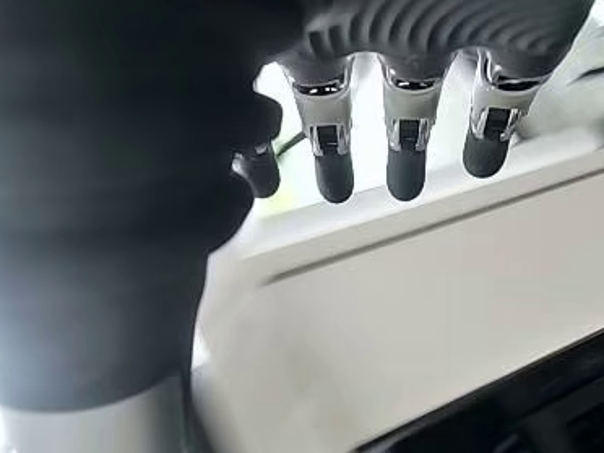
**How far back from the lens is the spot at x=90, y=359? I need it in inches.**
roughly 2.5 in

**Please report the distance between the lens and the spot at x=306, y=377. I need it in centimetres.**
roughly 23.6 cm

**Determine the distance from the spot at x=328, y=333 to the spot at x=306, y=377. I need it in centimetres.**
roughly 2.5 cm

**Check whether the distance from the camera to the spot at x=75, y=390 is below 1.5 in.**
no

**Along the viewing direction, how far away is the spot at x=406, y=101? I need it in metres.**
roughly 0.153 m

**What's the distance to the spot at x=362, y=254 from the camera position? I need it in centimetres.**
roughly 27.1 cm

